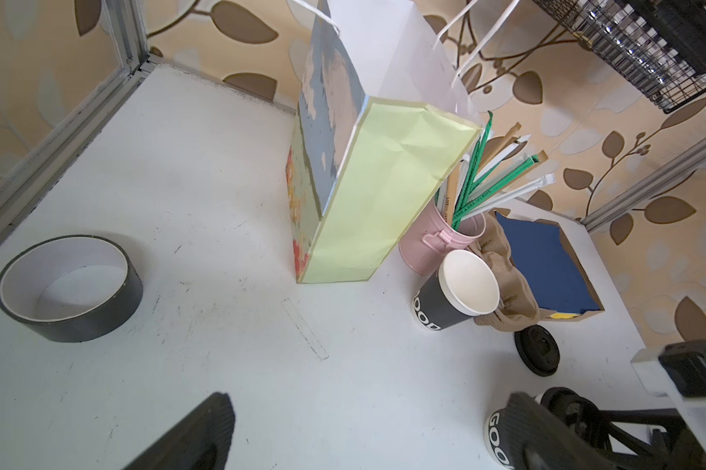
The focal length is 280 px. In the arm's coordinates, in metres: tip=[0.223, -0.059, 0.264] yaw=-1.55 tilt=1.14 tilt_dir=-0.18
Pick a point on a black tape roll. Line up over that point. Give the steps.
Black tape roll: at (64, 320)
Spot straight below the gripper: (266, 452)
Error right in the picture ≈ -0.189 m
Error up in the picture ≈ 0.084 m
Picture right, in the arm's axes = (cos(yaw), sin(yaw)) = (cos(-1.55), sin(-1.55)) = (0.021, -1.000)
Picture up, in the arm's axes = (-sin(yaw), cos(yaw)) = (1.000, 0.021)
Move = error right · picture right + error up · picture up = -0.189 · (0.021, -1.000) + 0.084 · (1.000, 0.021) = (0.080, 0.191) m
New position = tip + move = (0.223, -0.059) + (0.080, 0.191) = (0.303, 0.132) m
Length of the move = √(0.080² + 0.191²) = 0.207 m
Lined up before the move (within 0.02 m)? 0.207 ≥ 0.02, so no
